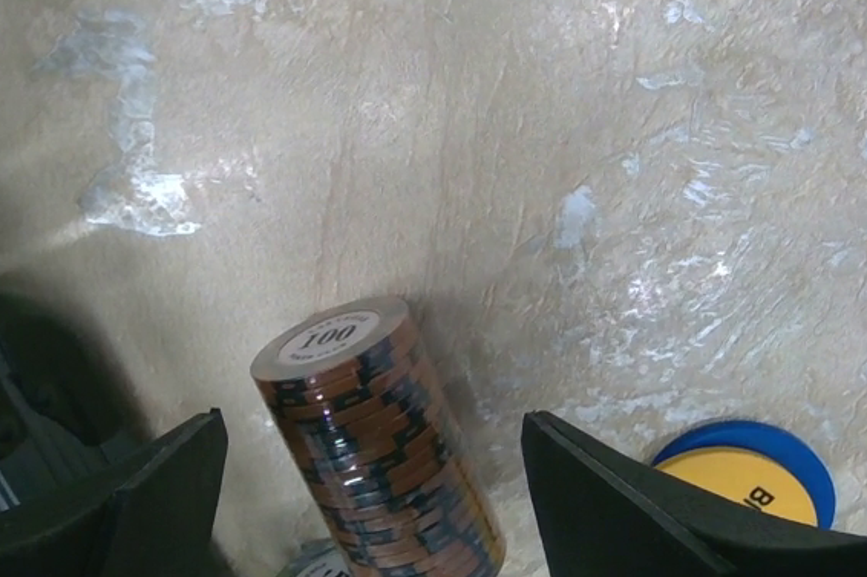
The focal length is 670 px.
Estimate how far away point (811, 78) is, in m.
0.15
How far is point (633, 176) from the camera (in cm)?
15.9
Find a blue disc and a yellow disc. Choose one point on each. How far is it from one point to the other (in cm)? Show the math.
Blue disc: at (739, 433), depth ≈ 17.0 cm
Yellow disc: at (739, 475), depth ≈ 16.7 cm
Gap across the image ≈ 1.0 cm
Depth gap = 17.0 − 16.7 = 0.3 cm
Total distance = √(gap across the image² + depth gap²) = √(1.0² + 0.3²) = 1.0 cm
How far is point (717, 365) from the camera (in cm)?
16.9
